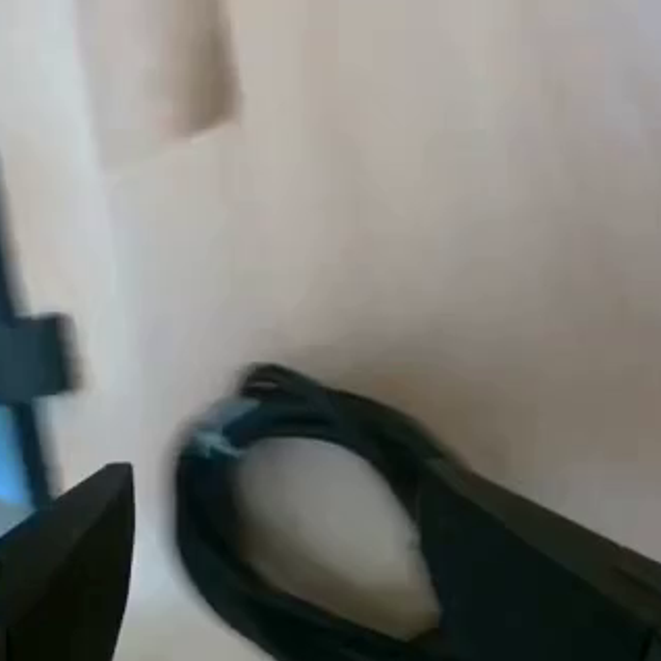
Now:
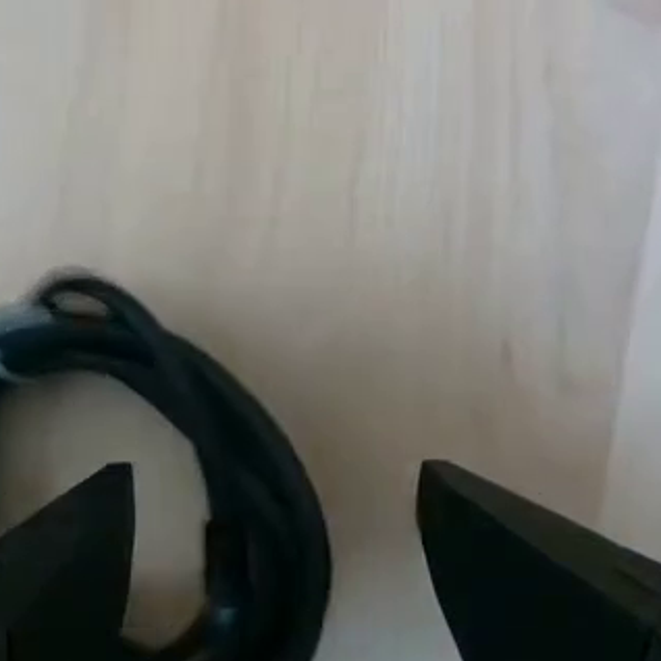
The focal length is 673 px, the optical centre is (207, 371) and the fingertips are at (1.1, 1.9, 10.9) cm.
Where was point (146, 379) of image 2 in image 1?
[338, 433]
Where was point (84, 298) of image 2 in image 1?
[266, 382]
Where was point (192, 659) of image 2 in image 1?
[433, 653]
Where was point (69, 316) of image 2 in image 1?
[267, 393]
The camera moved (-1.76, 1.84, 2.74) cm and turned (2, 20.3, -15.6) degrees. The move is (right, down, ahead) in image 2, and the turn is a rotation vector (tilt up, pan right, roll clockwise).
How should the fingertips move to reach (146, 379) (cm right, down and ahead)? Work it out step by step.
Same point in image 1: (338, 433)
Lens distortion: small
Without the rotation = (338, 433) rotated by (-2, -20.3, 15.6) degrees = (75, 457)
Parallax in y = 457 - 379 = 78 px
Pixels from centre = 457 - 371 = 86 px
Depth = (focal length × move down - pixels from centre × move ahead) / parallax = (673 × 1.84 - 86 × 2.74) / 78 = (1238.32 - 235.64) / 78 = 1002.68 / 78 = 12.9 cm
Right of the camera = (x - centre x) × depth / focal length = (146 - 207) × 12.9 / 673 = -1.2 cm
Down from the camera = (y - centre y) × depth / focal length = (379 - 371) × 12.9 / 673 = 0.2 cm
Offset = (right, down, depth) - fingertips = (-1.2, 0.2, 12.9) - (1.1, 1.9, 10.9) = (-2.3, -1.7, 2.0) cm
Is that point where the fingertips would close? no
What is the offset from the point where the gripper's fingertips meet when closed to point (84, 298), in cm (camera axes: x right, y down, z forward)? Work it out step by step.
Same point in image 1: (266, 382)
Lens distortion: small
Without the rotation = (266, 382) rotated by (-2, -20.3, 15.6) degrees = (17, 389)
Parallax in y = 389 - 298 = 91 px
Pixels from centre = 389 - 371 = 18 px
Depth = (focal length × move down - pixels from centre × move ahead) / parallax = (673 × 1.84 - 18 × 2.74) / 91 = (1238.32 - 49.32) / 91 = 1189 / 91 = 13.1 cm
Right of the camera = (x - centre x) × depth / focal length = (84 - 207) × 13.1 / 673 = -2.4 cm
Down from the camera = (y - centre y) × depth / focal length = (298 - 371) × 13.1 / 673 = -1.4 cm
Offset = (right, down, depth) - fingertips = (-2.4, -1.4, 13.1) - (1.1, 1.9, 10.9) = (-3.5, -3.3, 2.2) cm
Is that point where the fingertips would close? no
